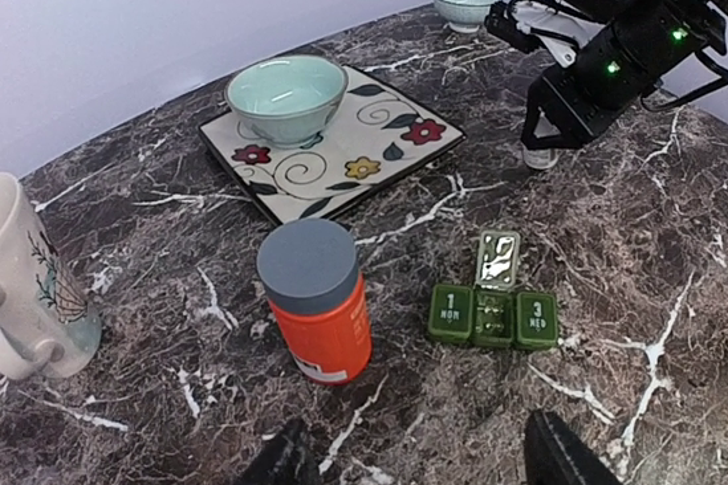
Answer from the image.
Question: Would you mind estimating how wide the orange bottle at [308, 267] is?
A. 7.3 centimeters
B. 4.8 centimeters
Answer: B. 4.8 centimeters

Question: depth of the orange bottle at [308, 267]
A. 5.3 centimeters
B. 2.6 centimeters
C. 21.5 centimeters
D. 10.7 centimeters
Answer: C. 21.5 centimeters

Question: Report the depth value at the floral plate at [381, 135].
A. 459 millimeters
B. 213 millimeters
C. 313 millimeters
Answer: A. 459 millimeters

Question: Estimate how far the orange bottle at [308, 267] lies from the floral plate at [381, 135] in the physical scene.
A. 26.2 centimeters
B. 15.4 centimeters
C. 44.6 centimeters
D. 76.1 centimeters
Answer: A. 26.2 centimeters

